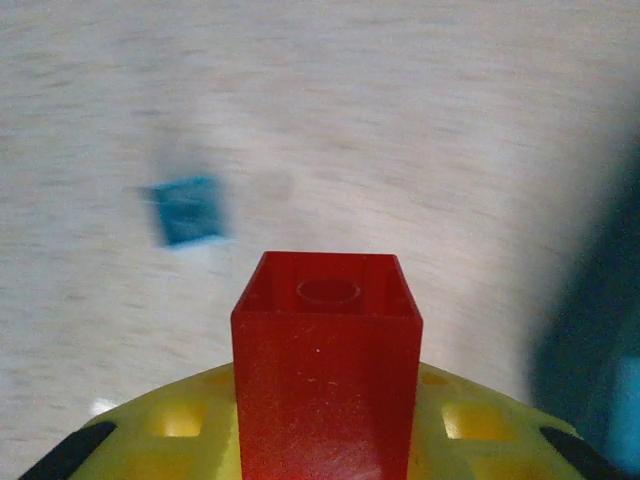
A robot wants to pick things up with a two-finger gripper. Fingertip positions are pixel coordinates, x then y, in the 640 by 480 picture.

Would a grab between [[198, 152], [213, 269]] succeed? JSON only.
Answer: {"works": true}

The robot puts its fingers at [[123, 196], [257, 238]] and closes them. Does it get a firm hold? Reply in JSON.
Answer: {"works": true}

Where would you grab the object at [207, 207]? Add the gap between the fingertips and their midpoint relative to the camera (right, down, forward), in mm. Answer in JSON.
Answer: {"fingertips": [[141, 222], [245, 202]], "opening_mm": 53, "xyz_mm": [-64, -14, 199]}

